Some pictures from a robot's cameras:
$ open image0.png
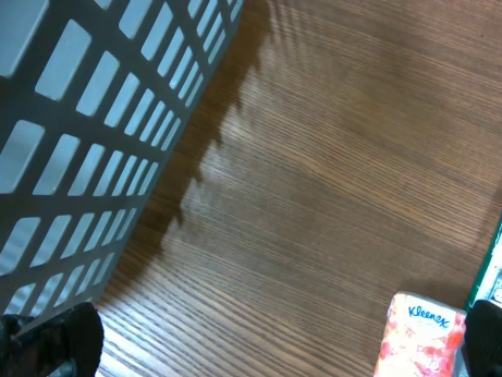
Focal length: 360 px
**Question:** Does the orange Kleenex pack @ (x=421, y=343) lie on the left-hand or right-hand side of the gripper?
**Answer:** Easy: right.

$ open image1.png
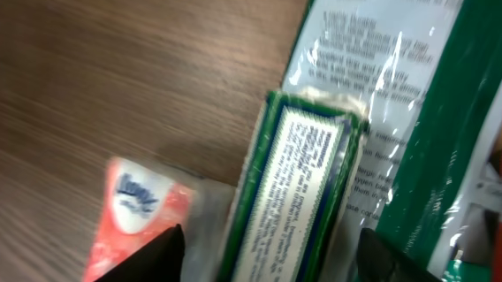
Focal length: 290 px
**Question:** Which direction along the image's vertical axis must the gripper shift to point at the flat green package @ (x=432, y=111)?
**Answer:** Head up to aim at the flat green package @ (x=432, y=111).

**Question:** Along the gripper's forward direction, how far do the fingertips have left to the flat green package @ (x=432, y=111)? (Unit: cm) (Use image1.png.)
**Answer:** 2cm or so.

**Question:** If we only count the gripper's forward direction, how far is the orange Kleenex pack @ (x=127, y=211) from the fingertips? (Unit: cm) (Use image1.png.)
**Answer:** Close to 2cm.

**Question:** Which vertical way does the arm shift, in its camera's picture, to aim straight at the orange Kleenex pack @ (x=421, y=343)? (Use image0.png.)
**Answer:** The gripper should go down.

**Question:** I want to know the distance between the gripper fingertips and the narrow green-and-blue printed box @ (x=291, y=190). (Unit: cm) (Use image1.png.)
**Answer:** Approximately 2cm.

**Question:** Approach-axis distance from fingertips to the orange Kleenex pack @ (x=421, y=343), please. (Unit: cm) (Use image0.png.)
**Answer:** Roughly 12cm.

